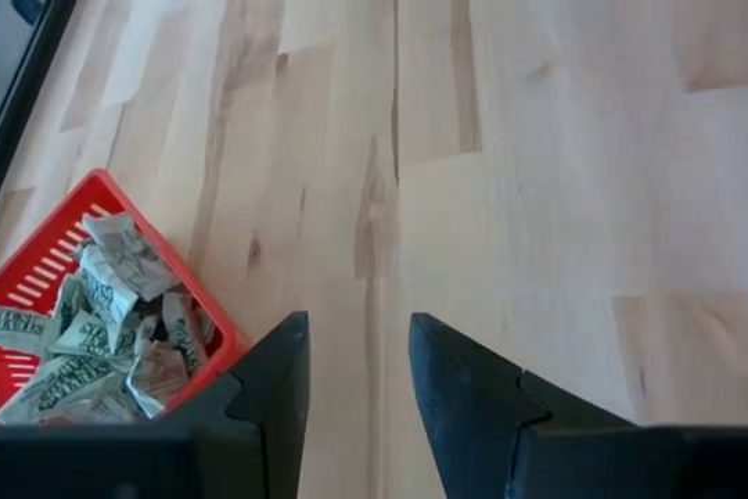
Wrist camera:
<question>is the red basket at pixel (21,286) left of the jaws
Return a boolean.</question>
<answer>true</answer>
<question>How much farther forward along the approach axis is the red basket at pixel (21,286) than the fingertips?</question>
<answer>13.9 cm</answer>
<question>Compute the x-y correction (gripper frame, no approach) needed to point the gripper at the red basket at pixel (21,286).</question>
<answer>left 18.4 cm, then down 5.1 cm</answer>
